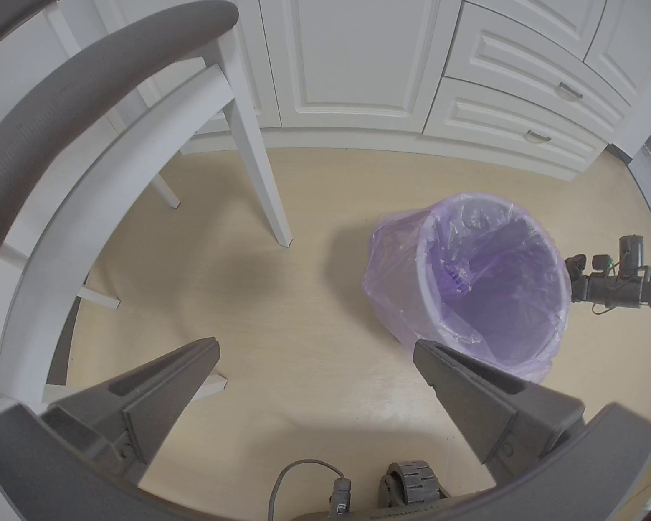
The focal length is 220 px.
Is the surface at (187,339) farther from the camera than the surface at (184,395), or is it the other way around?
the surface at (187,339)
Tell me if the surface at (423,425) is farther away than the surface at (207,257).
no
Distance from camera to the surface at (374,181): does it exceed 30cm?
yes
